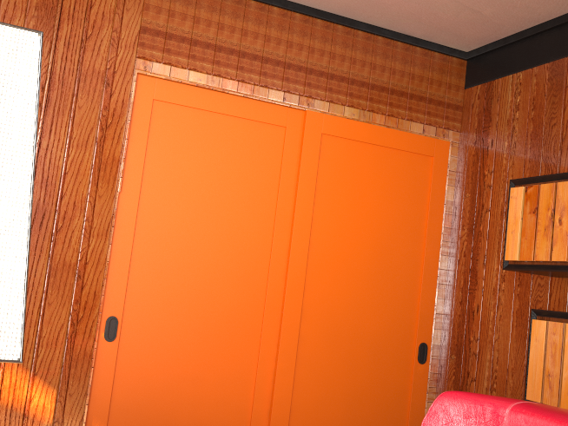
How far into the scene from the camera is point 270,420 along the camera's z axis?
12.1 ft

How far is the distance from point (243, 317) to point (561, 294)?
4.80 feet

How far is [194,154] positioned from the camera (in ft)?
11.9

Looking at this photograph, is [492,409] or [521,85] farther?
[521,85]

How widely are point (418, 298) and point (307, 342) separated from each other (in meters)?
0.67

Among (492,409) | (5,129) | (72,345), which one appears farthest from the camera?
(72,345)

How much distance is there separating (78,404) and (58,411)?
0.08 metres

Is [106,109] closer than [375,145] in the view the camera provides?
Yes

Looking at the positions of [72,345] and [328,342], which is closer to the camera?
[72,345]

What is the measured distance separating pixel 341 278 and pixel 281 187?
552 mm

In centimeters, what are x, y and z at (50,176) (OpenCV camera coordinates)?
(-98, -16, 333)

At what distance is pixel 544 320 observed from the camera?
2.95m

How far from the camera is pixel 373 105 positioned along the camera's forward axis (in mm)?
3957

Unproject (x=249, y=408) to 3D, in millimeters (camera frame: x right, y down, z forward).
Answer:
(-160, 925, 3683)

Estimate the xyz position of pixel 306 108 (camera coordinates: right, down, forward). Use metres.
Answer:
(0.11, -0.52, 3.83)

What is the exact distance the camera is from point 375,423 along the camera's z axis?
12.8ft

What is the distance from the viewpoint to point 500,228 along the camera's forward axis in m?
3.73

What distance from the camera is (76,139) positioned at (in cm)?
338

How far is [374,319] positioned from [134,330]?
3.98 feet

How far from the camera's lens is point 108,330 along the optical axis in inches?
135

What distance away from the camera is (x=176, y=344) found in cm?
356

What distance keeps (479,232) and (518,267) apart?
2.50 ft

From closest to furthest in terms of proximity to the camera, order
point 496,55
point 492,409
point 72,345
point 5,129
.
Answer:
point 5,129
point 492,409
point 72,345
point 496,55
